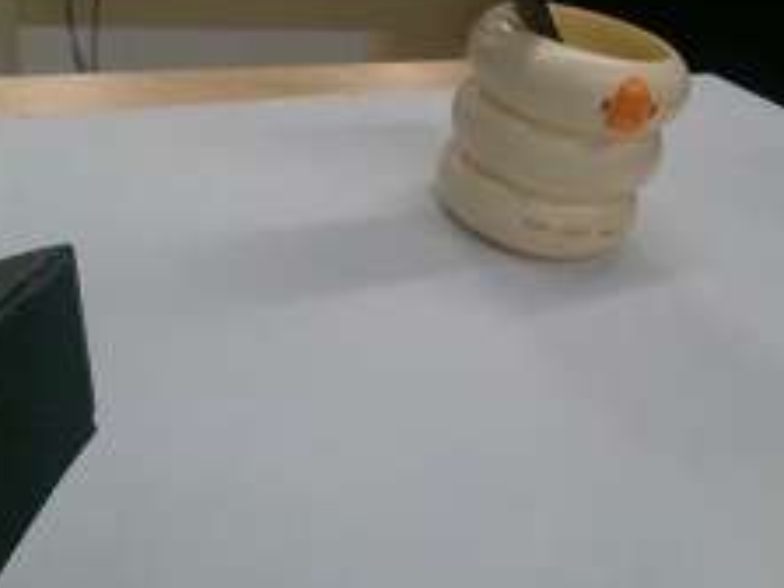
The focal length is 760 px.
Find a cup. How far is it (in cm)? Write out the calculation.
Location: (565, 106)
Opposite edges: (452, 106), (659, 158)
Size in the image = √((659 - 452)² + (158 - 106)²) = 213 px
Actual size ≈ 9.8 cm
Distance = focal length × actual size / size in the image = 760 × 9.8 / 213 = 35.0 cm
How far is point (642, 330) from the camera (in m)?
0.330
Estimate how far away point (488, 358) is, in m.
0.294
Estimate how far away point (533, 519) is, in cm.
23.2
